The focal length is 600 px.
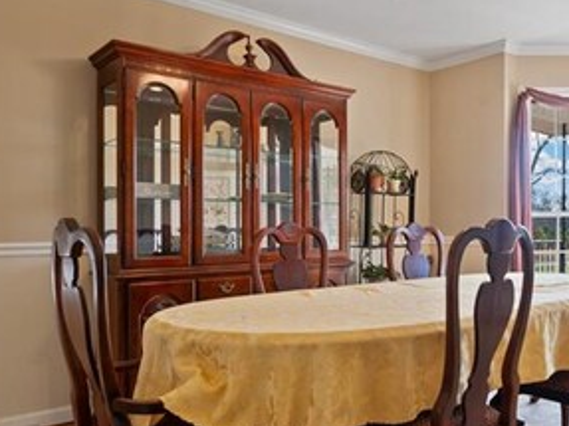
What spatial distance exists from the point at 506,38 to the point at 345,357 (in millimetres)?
3632

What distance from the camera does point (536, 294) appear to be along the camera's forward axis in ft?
7.43

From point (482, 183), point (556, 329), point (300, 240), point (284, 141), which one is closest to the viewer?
point (556, 329)

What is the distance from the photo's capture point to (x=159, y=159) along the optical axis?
11.3 ft

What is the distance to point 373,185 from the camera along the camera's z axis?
458 centimetres

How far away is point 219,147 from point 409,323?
218cm

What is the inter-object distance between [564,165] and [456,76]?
3.90 ft

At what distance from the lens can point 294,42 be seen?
4452 mm

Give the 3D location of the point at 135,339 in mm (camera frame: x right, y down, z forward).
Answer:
(-719, 647, 3255)

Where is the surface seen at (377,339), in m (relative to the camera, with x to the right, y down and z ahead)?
(0.26, 0.35, 1.60)

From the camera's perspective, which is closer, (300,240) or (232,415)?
(232,415)

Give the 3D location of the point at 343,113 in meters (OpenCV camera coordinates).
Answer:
(0.43, -0.68, 4.11)

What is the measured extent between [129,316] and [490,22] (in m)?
3.00

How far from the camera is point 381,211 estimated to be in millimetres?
4806

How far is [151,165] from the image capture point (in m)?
3.43

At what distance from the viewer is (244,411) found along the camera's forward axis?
61.1 inches

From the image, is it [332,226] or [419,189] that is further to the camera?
[419,189]

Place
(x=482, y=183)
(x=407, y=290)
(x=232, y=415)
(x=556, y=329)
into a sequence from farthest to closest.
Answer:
(x=482, y=183), (x=407, y=290), (x=556, y=329), (x=232, y=415)

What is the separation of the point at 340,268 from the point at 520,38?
7.44 ft

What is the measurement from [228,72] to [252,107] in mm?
248

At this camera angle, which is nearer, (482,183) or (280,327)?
(280,327)

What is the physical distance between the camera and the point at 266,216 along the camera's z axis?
12.5 feet

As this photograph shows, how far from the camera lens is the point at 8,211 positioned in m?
3.41
